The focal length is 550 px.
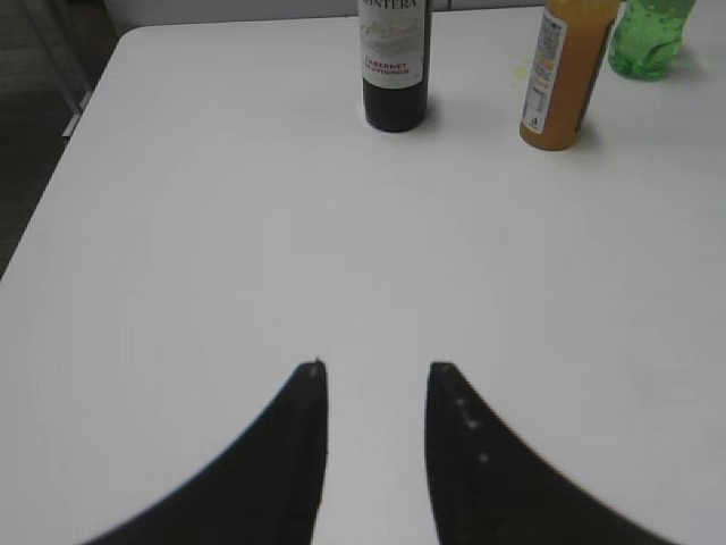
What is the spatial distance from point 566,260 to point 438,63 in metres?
0.285

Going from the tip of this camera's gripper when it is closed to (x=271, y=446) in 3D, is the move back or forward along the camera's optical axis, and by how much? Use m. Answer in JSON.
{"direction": "back", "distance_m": 0.036}

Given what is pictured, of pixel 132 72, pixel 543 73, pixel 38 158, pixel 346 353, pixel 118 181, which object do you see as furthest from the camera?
pixel 38 158

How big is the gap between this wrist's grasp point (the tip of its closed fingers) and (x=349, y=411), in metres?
0.245

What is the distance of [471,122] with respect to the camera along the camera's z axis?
1.737 ft

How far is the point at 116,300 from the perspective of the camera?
1.398ft

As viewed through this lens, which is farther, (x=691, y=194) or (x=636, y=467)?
(x=691, y=194)

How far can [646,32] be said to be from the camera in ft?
1.681

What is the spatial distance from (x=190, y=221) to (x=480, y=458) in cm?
43.1

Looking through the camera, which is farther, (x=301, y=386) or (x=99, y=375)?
(x=99, y=375)

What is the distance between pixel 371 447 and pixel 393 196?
0.215m

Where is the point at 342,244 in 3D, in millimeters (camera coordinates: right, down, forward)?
(-20, -9, 444)

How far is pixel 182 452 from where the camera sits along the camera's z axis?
0.346 m

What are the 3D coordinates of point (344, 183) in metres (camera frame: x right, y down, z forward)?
(-0.020, -0.064, 0.490)

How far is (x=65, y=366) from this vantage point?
1.284 ft

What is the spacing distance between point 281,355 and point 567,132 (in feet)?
1.003

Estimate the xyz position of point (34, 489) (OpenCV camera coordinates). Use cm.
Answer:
(-20.0, 14.1, 33.8)

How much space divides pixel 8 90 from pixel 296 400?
7.360ft

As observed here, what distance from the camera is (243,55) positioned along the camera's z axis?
63.8cm

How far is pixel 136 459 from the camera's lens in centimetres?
34.6

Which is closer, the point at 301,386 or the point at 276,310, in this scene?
the point at 301,386

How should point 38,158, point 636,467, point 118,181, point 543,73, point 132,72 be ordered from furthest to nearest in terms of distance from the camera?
point 38,158 → point 132,72 → point 118,181 → point 543,73 → point 636,467

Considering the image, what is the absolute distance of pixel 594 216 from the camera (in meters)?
0.442

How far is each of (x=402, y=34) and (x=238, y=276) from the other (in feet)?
0.751

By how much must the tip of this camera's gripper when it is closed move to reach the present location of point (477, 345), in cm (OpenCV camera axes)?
(7.3, 2.8, 25.7)

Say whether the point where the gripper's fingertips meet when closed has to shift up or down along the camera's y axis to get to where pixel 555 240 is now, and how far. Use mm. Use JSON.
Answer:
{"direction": "up", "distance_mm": 45}

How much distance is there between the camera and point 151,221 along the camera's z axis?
1.567 feet
